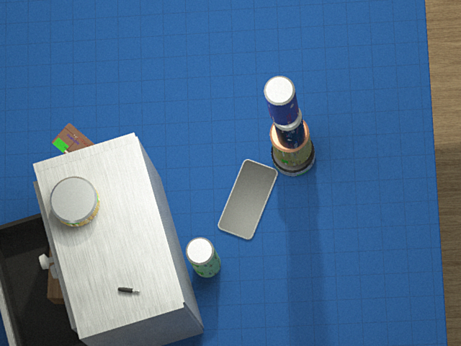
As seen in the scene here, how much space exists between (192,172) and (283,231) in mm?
216

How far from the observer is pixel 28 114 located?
3.169 m

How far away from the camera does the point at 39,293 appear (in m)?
3.055

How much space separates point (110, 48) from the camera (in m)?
3.187

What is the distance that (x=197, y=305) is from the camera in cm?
302.1

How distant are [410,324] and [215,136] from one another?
0.533 meters

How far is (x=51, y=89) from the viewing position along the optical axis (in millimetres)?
3178

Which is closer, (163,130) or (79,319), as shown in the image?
(79,319)

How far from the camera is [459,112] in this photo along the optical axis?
4017 millimetres

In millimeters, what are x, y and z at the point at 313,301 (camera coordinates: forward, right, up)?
(3020, 160, -247)

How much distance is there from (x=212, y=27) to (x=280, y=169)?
338mm

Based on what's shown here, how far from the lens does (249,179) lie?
308.3 centimetres

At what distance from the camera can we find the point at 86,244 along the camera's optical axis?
2.779 metres

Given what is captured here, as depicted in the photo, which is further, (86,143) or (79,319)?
(86,143)

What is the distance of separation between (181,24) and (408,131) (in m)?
0.508

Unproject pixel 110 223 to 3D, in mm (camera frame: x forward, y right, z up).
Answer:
(2785, -212, -89)
